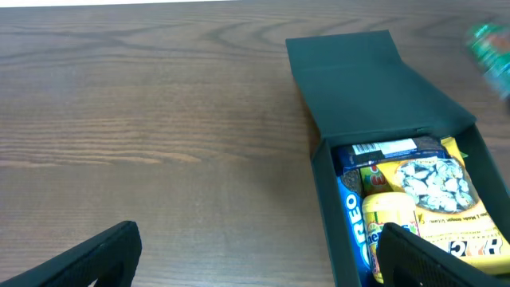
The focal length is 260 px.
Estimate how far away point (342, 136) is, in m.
0.33
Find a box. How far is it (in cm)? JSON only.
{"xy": [374, 103], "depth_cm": 36.9}
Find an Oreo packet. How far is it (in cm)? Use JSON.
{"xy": [360, 155], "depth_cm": 32.0}
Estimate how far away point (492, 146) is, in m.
0.40
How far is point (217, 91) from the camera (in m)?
0.44
